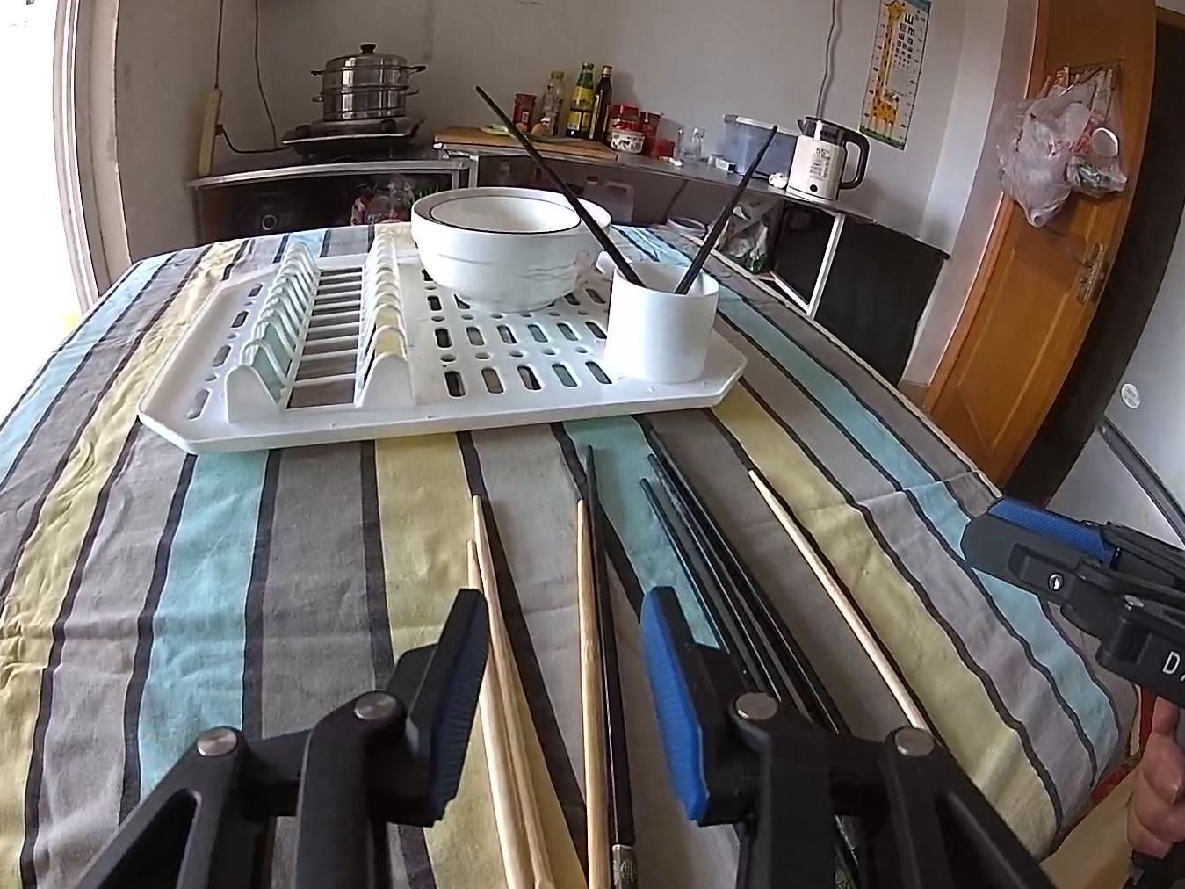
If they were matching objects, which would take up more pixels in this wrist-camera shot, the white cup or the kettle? the white cup
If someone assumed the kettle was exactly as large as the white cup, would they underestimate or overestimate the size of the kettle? underestimate
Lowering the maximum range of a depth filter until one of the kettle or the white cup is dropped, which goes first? the kettle
